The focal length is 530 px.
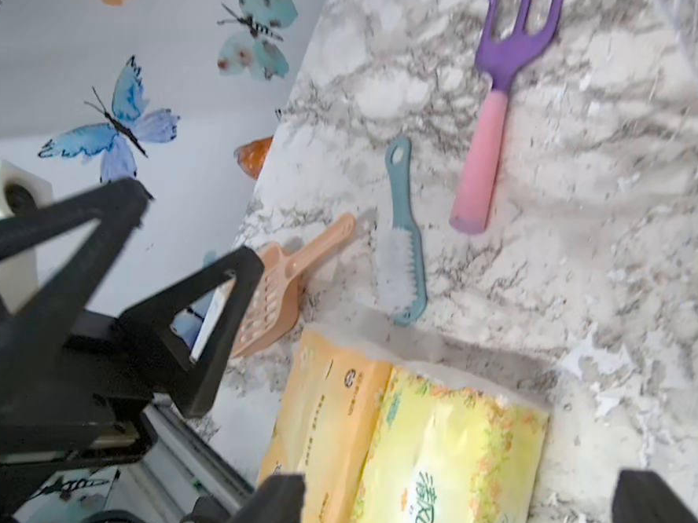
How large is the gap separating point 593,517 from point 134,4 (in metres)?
0.654

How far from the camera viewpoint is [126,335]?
280 mm

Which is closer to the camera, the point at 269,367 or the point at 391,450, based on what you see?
the point at 391,450

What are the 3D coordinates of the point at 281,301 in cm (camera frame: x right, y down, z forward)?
(-5.5, 3.1, 49.7)

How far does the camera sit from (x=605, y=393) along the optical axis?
269 millimetres

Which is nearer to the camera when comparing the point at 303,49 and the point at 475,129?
the point at 475,129

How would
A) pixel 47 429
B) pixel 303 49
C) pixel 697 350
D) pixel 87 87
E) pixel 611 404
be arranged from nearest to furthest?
1. pixel 47 429
2. pixel 697 350
3. pixel 611 404
4. pixel 87 87
5. pixel 303 49

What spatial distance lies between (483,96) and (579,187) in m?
0.126

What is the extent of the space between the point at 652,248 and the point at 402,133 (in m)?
0.257

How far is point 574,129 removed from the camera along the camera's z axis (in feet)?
1.070

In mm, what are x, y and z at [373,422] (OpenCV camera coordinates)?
(19, 91, 338)

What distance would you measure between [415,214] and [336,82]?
235 mm

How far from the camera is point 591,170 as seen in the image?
308mm

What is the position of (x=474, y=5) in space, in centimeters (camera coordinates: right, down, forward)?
(11.3, -21.4, 44.3)

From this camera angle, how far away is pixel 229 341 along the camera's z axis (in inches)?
10.98

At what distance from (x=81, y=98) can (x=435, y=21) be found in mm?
395

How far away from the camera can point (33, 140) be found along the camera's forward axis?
606 millimetres

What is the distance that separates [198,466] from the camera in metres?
0.558

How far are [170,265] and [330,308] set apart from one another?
298mm

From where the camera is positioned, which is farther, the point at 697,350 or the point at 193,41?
the point at 193,41

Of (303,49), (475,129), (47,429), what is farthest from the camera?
(303,49)

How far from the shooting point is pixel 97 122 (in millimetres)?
634

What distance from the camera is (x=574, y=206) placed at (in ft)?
1.024
